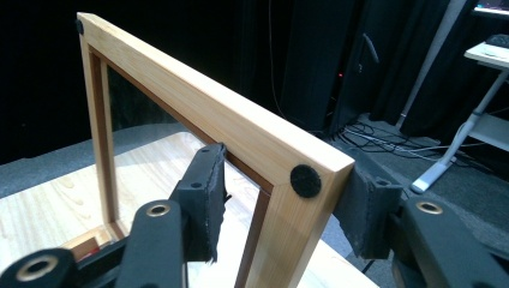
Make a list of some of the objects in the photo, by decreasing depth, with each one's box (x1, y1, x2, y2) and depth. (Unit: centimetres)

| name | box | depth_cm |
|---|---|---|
| black cabinet | [280, 0, 448, 136] | 136.8 |
| white desk | [412, 43, 509, 193] | 135.8 |

